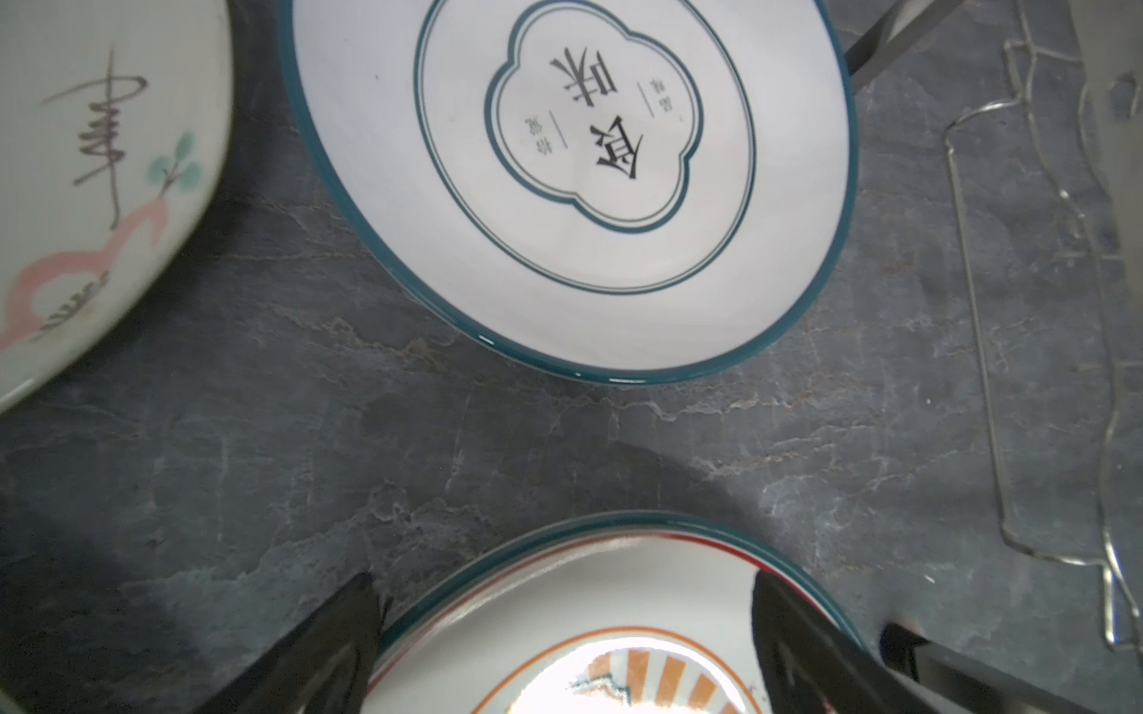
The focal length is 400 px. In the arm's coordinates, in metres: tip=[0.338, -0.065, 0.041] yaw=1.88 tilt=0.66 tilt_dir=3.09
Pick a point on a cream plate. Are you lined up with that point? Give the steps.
Cream plate: pixel (597, 618)
Where the gripper would land if lowered vertically: (546, 564)
Offset right in the picture ≈ 0.018 m
Offset up in the picture ≈ -0.017 m
Picture right, in the arm's axes = (cos(yaw), sin(yaw)) = (cos(1.88), sin(1.88)) = (-0.304, 0.953)
Picture up, in the arm's axes = (-sin(yaw), cos(yaw)) = (-0.953, -0.304)
Move = offset right × picture right + offset up × picture up = 0.018 × (-0.304, 0.953) + (-0.017) × (-0.953, -0.304) = (0.011, 0.022) m
Target = tip + move = (0.338, -0.065) + (0.011, 0.022) = (0.349, -0.043) m
Distance to move = √(0.011² + 0.022²) = 0.025 m
Lined up (within 0.02 m)? 0.025 ≥ 0.02, so no
